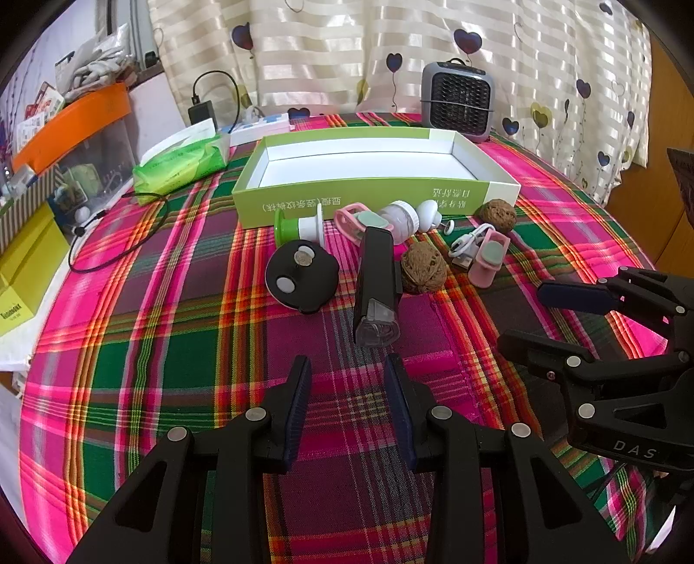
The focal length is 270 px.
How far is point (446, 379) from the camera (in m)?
0.122
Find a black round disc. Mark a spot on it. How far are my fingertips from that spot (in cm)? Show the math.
Where the fingertips would meet: pixel (346, 363), depth ≈ 13.1 cm
Black round disc: pixel (302, 276), depth ≈ 14.6 cm
Ahead = object depth − fingertip depth = 14.6 − 13.1 = 1.5 cm
Right of the fingertips ≈ -2.5 cm
Down from the fingertips ≈ -4.5 cm
Straight-line distance = √(ahead² + right² + down²) = √(1.5² + (-2.5)² + (-4.5)²) = 5.4 cm
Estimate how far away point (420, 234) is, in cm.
19.2
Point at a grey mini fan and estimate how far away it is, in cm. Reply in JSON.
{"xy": [458, 100], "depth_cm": 30.3}
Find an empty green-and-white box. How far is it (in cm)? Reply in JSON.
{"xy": [373, 198], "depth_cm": 19.0}
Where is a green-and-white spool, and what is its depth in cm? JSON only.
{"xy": [299, 226], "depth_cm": 16.3}
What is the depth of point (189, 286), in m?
0.168
